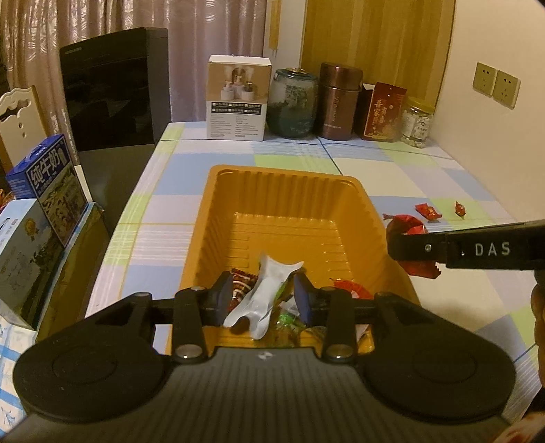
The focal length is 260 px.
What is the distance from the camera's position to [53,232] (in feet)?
1.73

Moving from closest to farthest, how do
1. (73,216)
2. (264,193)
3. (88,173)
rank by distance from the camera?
(264,193) → (73,216) → (88,173)

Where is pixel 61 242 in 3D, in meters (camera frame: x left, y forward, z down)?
(0.617, 0.569, 0.067)

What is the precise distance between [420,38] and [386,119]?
32.3 centimetres

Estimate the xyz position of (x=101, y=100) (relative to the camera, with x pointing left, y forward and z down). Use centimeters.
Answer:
(51.9, 59.4, -36.7)

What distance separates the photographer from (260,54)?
1213 mm

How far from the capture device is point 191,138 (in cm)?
56.1

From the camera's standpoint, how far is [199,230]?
24.7cm

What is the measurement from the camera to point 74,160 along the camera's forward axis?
70.6 centimetres

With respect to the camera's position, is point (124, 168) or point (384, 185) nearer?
point (384, 185)

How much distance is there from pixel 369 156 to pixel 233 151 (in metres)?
0.33

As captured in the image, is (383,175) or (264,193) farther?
(383,175)

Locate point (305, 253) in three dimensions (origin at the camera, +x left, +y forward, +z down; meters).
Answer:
(-0.042, 0.330, 0.042)

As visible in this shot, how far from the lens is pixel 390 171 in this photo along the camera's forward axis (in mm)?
539

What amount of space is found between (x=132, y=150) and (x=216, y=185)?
23.39 inches

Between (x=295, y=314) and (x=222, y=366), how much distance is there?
0.635 ft

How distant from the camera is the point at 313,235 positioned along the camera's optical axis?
0.36m

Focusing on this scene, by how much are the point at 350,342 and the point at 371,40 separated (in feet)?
2.52

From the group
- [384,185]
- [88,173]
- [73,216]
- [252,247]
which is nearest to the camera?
[252,247]

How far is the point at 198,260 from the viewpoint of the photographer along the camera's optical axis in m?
0.22

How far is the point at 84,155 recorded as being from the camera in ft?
2.29

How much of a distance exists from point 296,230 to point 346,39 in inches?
21.96
